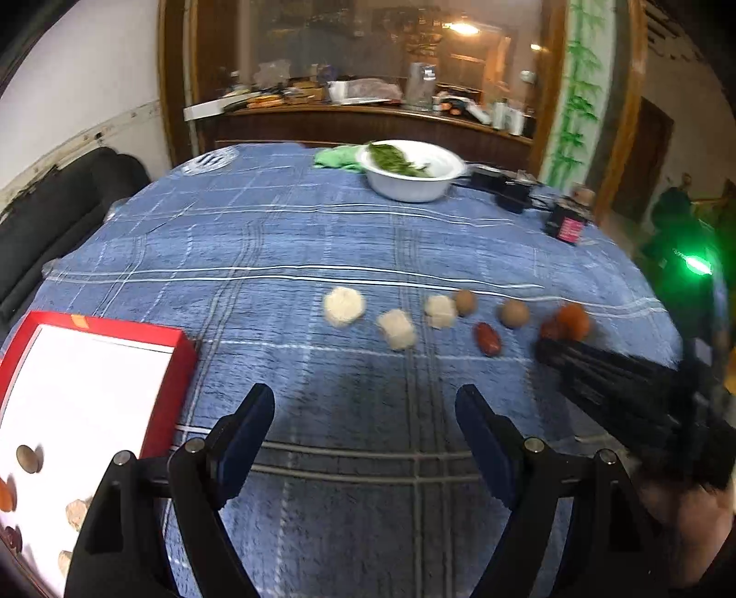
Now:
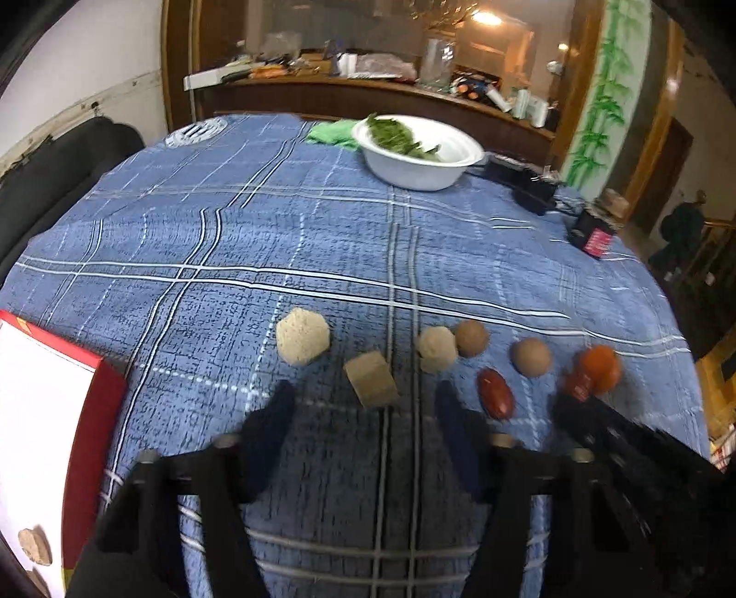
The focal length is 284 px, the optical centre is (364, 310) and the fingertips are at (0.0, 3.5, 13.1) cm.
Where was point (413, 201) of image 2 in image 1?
[410, 210]
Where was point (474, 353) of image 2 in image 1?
[468, 314]
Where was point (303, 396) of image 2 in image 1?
[348, 347]
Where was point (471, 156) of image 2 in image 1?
[455, 170]
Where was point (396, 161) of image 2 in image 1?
[394, 179]
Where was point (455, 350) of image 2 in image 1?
[453, 312]
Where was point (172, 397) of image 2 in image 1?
[243, 358]
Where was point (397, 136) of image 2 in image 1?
[393, 158]
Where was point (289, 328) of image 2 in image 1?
[333, 303]
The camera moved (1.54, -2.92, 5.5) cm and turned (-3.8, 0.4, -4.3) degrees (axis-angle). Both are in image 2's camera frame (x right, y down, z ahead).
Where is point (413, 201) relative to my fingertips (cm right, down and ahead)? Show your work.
Same point in image 1: (410, 210)
Lens distortion: small
With the camera's turn undone = (410, 210) rotated by (3.8, -0.4, 4.3) degrees = (417, 192)
Disparity in y = 192 − 201 = -9 px, too small to triangulate
Depth by eye ≈ 25.3 cm
Right of the camera ≈ 4.7 cm
Down from the camera ≈ -10.4 cm
Offset = (right, down, depth) − fingertips = (4.7, -10.4, 25.3) − (0.0, 3.5, 13.1) = (4.7, -13.9, 12.2) cm
Between the fingers? no
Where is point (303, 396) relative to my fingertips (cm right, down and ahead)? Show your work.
Same point in image 1: (348, 347)
Lens distortion: small
With the camera's turn undone = (348, 347) rotated by (3.8, -0.4, 4.3) degrees = (344, 327)
Disparity in y = 327 − 396 = -69 px
Pixels from centre = 327 − 310 = 17 px
Depth = (focal length × move down − pixels from centre × move ahead) / disparity = (284 × (-2.92) − 17 × 5.5) / (-69) = (-829.28 − 93.5) / (-69) = -922.78 / (-69) = 13.4 cm
Right of the camera ≈ -3.0 cm
Down from the camera ≈ 4.2 cm
Offset = (right, down, depth) − fingertips = (-3.0, 4.2, 13.4) − (0.0, 3.5, 13.1) = (-3.0, 0.7, 0.3) cm
Between the fingers? maybe
